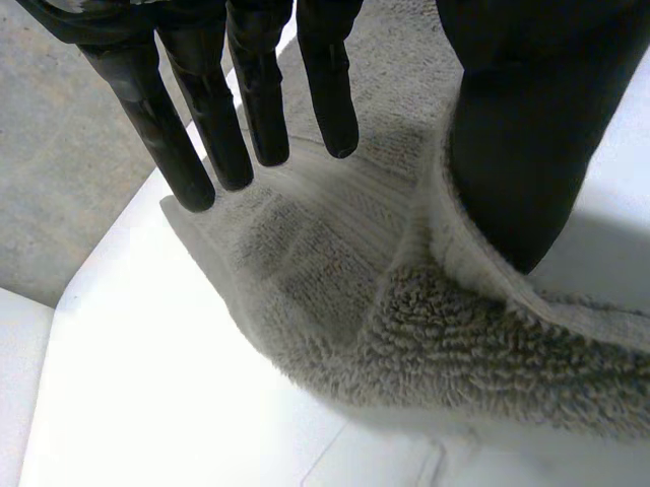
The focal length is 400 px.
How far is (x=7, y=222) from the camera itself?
51.6 centimetres

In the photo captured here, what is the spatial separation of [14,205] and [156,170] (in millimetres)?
180

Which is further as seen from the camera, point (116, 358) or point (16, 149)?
point (16, 149)

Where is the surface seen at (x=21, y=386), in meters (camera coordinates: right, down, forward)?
(-0.315, 0.145, 0.410)

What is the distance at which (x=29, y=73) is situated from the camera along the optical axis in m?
0.476

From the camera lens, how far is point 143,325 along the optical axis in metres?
0.352

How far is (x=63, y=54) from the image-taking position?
1.589ft

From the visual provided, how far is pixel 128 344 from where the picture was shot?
0.350 metres

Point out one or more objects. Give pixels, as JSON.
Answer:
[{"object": "towel", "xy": [406, 325]}]

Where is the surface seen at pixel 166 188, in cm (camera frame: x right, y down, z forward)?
(-20.2, -7.4, 50.3)

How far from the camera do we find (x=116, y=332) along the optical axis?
0.377 m

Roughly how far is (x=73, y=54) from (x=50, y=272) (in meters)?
0.293

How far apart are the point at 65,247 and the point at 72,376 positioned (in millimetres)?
247

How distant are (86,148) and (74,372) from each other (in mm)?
302

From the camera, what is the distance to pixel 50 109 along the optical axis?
1.628 ft

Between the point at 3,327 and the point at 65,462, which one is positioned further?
the point at 3,327

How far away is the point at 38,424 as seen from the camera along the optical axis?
36.9cm
